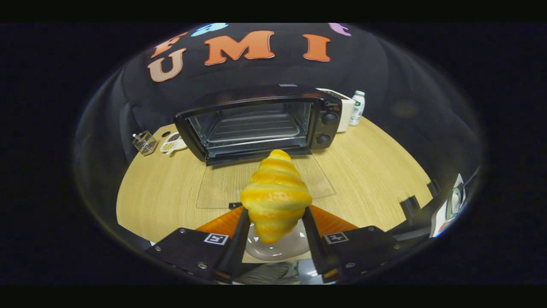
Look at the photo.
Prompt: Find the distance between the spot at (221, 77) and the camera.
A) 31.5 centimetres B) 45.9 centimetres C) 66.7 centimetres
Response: C

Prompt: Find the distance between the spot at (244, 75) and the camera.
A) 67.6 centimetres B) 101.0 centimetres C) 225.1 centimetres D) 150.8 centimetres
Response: A

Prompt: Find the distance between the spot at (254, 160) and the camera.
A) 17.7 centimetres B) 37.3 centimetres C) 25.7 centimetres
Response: B

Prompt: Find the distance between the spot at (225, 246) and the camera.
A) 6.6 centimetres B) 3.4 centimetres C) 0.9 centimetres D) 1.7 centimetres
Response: A

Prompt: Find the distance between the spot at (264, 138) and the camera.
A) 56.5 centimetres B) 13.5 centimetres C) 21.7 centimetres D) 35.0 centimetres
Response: D

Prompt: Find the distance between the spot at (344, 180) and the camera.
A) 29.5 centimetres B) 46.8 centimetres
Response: A

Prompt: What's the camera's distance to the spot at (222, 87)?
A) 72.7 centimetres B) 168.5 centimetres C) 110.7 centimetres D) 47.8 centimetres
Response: A

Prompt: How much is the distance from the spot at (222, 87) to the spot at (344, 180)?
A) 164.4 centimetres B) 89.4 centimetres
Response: B

